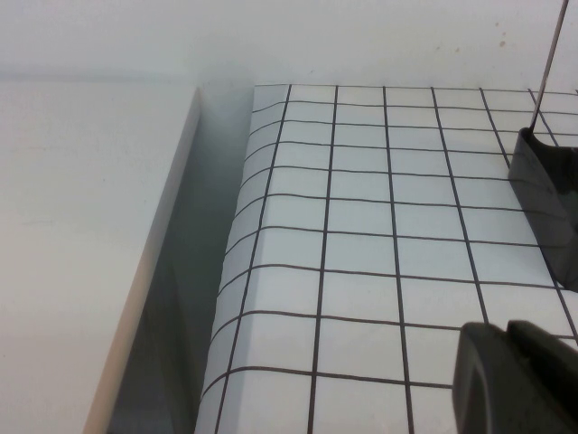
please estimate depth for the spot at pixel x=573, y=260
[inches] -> Looks like 12.8 in.
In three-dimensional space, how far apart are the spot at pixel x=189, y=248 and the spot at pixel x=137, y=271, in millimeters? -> I'd say 348 mm.
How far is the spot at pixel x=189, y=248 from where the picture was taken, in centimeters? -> 70.3 cm or so.
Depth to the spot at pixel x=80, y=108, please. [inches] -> 20.8 in or so.
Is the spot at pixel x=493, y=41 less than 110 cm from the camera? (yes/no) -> Yes.
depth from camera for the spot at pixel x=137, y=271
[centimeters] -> Close to 35.6 cm.
